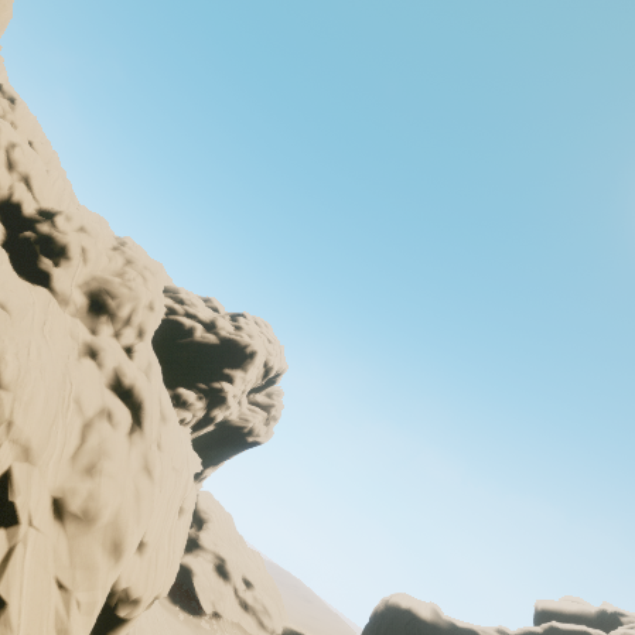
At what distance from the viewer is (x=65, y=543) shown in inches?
795

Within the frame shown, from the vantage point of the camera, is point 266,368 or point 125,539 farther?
point 266,368

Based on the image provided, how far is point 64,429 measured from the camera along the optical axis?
888 inches

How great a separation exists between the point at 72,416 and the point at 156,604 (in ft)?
235

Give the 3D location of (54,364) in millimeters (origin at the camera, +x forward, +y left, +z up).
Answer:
(24183, 14933, -2604)

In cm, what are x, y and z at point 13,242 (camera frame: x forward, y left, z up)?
(2893, 2116, 523)

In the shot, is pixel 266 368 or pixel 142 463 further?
pixel 266 368

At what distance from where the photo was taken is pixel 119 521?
2264 centimetres

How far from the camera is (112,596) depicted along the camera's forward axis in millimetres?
24023

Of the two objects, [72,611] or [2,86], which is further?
[2,86]

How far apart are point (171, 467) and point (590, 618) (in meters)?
75.8

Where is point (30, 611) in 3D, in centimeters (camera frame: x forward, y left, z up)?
(1733, 1142, -1159)

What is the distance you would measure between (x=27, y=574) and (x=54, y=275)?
18.4 m

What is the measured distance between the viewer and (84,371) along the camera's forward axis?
25950mm

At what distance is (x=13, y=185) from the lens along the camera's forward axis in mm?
30720

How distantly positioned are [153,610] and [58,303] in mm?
61912

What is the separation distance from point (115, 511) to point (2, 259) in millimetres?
16713

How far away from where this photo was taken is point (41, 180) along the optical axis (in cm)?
3284

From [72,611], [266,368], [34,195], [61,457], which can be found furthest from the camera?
[266,368]

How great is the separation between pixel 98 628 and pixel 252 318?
39476 mm

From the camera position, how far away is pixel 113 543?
72.0 ft

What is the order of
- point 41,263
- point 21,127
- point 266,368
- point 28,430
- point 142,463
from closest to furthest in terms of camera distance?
point 28,430 → point 142,463 → point 41,263 → point 21,127 → point 266,368

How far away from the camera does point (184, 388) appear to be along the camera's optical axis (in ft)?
148
